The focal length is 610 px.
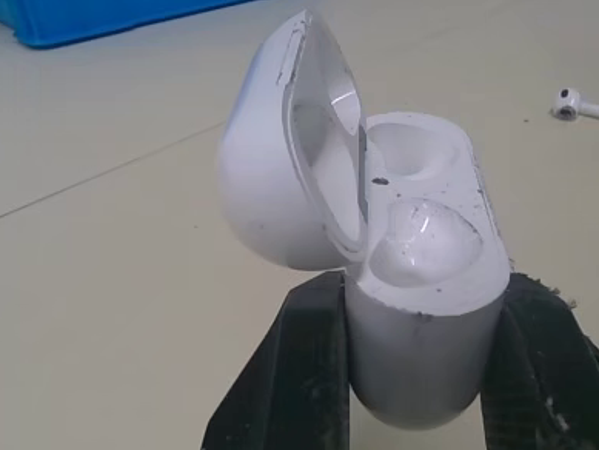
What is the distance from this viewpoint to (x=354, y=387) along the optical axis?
8.4 centimetres

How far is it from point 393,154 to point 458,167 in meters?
0.011

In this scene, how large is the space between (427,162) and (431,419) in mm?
40

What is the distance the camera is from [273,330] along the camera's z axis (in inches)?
2.86

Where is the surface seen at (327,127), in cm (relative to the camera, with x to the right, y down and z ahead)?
(0.4, -1.5, 9.2)

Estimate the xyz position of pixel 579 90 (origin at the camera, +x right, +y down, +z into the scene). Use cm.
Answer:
(15.7, -7.6, 32.6)

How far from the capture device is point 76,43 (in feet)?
1.564

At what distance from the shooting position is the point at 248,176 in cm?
7.2

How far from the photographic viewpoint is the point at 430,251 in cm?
7.5

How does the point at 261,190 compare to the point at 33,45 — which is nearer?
the point at 261,190

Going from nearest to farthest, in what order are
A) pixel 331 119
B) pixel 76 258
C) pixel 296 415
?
pixel 296 415, pixel 331 119, pixel 76 258

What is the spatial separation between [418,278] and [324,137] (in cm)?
2.8

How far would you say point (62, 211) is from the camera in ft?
0.865

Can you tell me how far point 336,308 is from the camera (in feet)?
0.249

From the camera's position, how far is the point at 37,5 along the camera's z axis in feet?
1.476

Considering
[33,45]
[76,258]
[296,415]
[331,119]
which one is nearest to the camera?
[296,415]

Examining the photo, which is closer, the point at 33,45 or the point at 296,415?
the point at 296,415

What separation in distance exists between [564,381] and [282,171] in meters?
0.039

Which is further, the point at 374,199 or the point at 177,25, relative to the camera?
the point at 177,25

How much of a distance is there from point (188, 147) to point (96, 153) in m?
0.045

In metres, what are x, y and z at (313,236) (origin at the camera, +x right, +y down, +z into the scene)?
(0.002, 0.001, 0.074)

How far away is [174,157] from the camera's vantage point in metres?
0.298

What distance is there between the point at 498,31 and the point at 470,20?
3.6 centimetres
